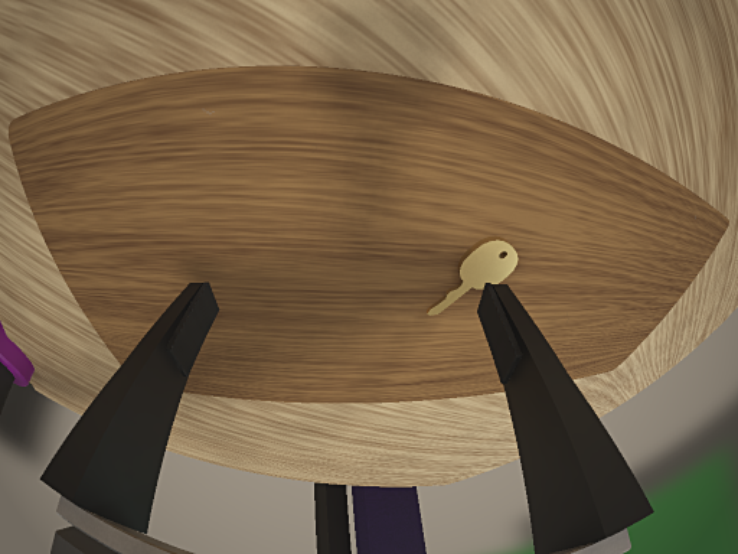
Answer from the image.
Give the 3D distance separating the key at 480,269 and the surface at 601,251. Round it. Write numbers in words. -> three inches
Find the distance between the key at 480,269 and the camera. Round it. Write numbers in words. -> five inches
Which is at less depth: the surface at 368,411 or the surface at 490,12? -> the surface at 490,12
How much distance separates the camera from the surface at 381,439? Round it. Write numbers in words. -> eleven inches
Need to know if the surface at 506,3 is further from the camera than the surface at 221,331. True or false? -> false
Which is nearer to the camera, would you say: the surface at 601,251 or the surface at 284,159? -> the surface at 284,159
